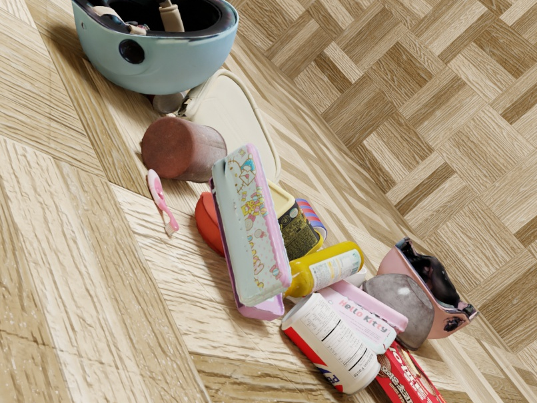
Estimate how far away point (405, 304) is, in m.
1.005
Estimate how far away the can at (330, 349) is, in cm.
82.1
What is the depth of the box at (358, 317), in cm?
93.1
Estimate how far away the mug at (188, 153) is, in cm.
89.8
